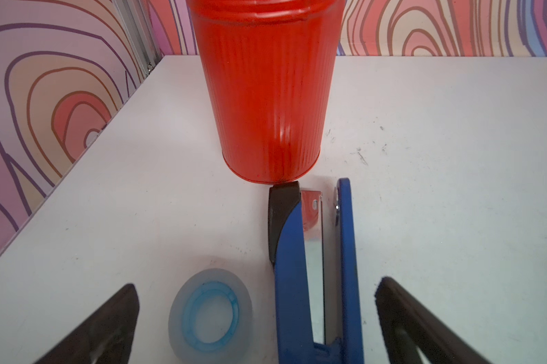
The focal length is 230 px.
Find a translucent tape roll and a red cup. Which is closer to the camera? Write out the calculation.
Translucent tape roll: pixel (210, 323), depth ≈ 14.7 cm
Red cup: pixel (267, 12), depth ≈ 11.8 cm
Compare the depths: 11.8 < 14.7
Answer: red cup
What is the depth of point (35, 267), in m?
0.187
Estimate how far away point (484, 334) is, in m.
0.138
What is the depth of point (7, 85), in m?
0.244
